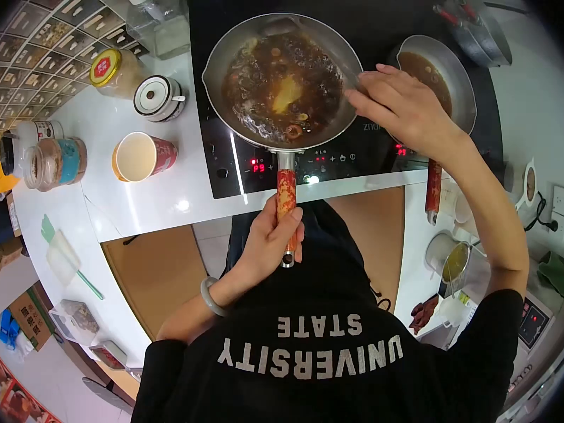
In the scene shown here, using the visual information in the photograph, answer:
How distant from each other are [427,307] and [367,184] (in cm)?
56.5

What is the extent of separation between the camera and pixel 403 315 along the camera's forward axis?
61.6 cm

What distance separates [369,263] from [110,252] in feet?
3.021

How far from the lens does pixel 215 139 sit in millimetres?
346

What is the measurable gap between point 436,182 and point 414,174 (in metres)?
0.212

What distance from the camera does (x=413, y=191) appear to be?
19.85 inches

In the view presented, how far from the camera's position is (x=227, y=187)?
0.366 m

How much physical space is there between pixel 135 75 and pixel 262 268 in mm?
433

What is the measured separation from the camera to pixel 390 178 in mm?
481

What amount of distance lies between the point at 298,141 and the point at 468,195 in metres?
0.270

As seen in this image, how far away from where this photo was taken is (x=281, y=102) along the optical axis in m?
0.332

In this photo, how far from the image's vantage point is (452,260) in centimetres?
50.7

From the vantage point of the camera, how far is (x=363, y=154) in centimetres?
37.4

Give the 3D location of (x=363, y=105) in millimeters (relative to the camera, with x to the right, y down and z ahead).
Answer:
(84, -109, 192)

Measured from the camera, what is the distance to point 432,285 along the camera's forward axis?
0.608 metres

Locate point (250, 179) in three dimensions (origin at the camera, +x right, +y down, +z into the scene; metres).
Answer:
(-0.053, -0.054, 0.365)

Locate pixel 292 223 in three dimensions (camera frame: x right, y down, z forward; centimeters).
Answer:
(1.4, 1.5, 27.3)
